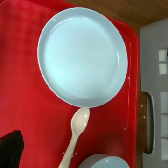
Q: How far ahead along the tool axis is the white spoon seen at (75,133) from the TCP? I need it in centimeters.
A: The white spoon seen at (75,133) is 13.5 centimeters ahead.
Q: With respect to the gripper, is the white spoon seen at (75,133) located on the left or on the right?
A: From what I can see, left.
